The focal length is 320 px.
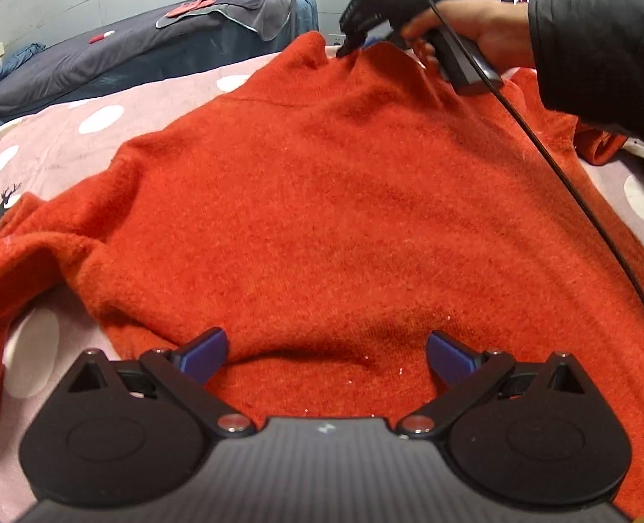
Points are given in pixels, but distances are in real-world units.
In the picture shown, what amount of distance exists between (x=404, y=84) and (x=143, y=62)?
750 mm

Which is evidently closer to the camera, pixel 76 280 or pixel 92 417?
pixel 92 417

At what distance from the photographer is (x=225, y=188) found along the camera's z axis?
0.646 ft

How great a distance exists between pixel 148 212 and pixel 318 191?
11.6 centimetres

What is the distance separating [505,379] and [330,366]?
7.7 cm

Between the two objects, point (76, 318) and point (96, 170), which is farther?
point (96, 170)

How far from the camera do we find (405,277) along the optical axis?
15.7cm

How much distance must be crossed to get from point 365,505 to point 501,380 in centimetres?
5.6

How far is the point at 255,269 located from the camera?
162 millimetres

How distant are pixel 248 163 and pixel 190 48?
0.658 metres

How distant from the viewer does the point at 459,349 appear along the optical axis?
0.346 feet

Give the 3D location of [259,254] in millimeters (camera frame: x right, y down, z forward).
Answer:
(-34, -4, 169)

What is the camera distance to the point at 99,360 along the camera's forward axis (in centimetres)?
7.5

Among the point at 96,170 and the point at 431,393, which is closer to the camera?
the point at 431,393

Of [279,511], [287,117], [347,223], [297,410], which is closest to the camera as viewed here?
[279,511]

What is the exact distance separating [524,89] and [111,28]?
1418 mm

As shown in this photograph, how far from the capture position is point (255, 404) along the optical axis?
0.123m

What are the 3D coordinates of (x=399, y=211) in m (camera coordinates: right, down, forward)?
(0.047, -0.030, 0.185)

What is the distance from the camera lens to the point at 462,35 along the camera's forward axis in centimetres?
17.5

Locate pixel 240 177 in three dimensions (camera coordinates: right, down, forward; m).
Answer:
(-0.055, -0.056, 0.200)

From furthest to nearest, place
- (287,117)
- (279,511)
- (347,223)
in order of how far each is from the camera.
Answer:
1. (287,117)
2. (347,223)
3. (279,511)

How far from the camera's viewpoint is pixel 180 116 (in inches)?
9.86

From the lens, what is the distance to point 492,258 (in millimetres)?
163
